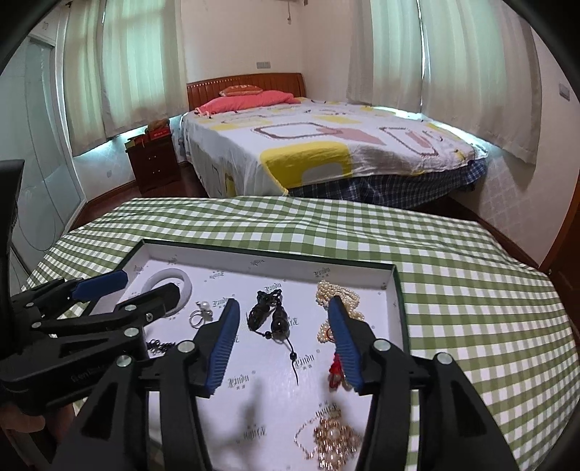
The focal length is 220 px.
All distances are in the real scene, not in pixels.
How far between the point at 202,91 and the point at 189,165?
83.1cm

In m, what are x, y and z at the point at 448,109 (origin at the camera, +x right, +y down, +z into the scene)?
(1.073, -0.900, 0.908)

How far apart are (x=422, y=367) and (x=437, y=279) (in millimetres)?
220

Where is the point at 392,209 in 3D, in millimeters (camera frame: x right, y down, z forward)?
(217, -77, 398)

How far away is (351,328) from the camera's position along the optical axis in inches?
3.36

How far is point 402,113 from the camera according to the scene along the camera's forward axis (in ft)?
4.241

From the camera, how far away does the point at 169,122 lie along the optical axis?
1670mm

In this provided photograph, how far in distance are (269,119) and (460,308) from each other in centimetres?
91.4

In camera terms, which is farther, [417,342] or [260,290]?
[260,290]

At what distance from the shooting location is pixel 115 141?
1.603m

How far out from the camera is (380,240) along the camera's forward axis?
0.288 m

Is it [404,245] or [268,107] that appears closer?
[404,245]

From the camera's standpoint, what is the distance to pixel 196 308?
22.5 centimetres

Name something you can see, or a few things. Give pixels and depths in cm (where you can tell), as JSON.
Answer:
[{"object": "pearls", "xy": [339, 291]}, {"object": "gold chain", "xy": [334, 442]}, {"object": "ring", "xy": [199, 315]}, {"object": "black pendant", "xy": [272, 319], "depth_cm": 21.2}]

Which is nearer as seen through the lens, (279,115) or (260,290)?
(260,290)

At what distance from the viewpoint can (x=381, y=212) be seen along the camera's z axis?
15.45 inches

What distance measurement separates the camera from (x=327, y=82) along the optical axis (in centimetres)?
187.4

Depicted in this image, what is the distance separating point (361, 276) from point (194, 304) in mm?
186
